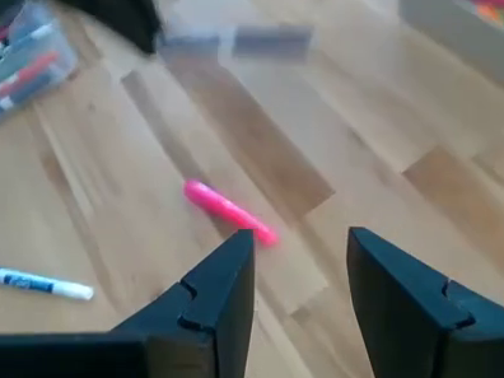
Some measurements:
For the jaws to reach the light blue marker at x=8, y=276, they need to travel 0.221 meters to the left, 0.140 meters down and 0.186 meters forward.
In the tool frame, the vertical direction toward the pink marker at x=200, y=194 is down.
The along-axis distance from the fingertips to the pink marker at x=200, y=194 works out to 0.199 meters.
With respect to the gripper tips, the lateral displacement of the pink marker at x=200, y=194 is 0.062 meters to the left.
